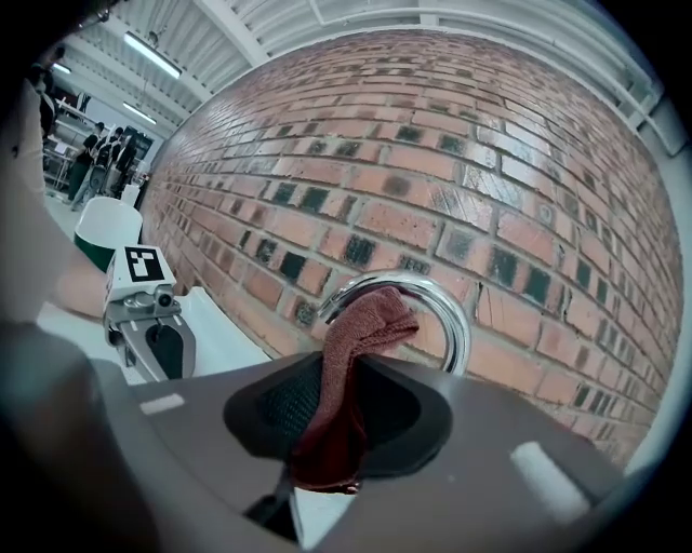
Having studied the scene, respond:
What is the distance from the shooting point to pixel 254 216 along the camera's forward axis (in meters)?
0.322

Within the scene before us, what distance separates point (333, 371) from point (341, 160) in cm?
32.8

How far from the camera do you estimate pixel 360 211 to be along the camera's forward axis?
247mm

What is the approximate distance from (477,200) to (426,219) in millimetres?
89

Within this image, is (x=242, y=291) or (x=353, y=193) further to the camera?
(x=242, y=291)

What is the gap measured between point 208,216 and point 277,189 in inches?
11.44

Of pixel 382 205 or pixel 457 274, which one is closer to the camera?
pixel 457 274

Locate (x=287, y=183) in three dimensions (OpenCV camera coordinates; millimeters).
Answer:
(-121, -189, 306)

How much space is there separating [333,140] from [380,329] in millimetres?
366

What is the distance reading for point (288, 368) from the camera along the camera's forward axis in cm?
7.5

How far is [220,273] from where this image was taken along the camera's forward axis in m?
0.339

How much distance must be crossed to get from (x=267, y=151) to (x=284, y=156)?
0.274 ft

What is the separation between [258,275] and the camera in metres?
0.295

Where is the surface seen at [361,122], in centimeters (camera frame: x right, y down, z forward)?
(3.5, -32.0, 27.3)

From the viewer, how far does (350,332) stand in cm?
10.3

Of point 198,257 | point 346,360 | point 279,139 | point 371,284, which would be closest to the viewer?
point 346,360

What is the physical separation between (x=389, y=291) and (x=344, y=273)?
133 millimetres

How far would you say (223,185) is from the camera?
15.73 inches

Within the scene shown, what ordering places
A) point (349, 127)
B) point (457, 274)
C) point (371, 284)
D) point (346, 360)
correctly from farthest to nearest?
1. point (349, 127)
2. point (457, 274)
3. point (371, 284)
4. point (346, 360)

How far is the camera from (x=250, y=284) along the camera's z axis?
300 millimetres

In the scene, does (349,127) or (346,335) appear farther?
(349,127)

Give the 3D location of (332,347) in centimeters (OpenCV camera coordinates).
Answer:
(-0.8, 4.8, 10.0)

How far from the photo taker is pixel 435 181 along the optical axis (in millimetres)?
215
